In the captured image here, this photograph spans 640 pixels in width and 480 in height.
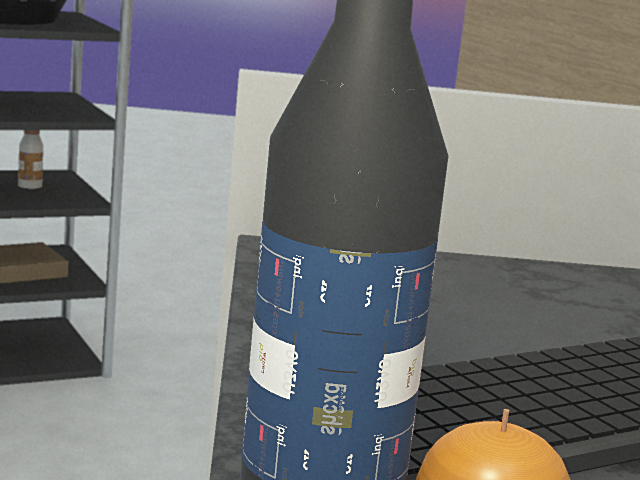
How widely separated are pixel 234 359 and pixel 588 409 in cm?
21.9

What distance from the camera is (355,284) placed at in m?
0.504

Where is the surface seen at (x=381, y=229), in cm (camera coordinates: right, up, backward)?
(2.5, 0.4, -50.0)

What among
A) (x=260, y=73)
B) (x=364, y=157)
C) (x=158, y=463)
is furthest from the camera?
(x=158, y=463)

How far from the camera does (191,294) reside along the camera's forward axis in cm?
286.2

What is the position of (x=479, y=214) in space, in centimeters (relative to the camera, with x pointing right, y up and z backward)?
(13.5, 2.2, -105.4)

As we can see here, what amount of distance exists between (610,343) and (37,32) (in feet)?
4.961

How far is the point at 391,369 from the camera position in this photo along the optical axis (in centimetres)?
52.2

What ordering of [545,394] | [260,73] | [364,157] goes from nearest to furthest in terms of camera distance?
1. [364,157]
2. [545,394]
3. [260,73]

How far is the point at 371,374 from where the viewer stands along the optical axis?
1.699 ft

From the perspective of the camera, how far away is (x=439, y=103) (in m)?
1.027

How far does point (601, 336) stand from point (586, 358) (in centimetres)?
10.1

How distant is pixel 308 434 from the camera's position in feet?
1.720

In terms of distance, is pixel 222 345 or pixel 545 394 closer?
pixel 545 394

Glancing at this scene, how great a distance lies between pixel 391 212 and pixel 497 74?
5089mm

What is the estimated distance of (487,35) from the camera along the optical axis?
553.8 centimetres

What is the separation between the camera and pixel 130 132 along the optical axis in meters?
4.522

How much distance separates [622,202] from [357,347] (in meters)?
0.599

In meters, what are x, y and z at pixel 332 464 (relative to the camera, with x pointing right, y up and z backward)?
(0.005, -0.095, -0.527)

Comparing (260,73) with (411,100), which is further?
(260,73)

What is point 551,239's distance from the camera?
1.062m

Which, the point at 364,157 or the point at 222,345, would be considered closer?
the point at 364,157

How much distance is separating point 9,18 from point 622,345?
157.8cm
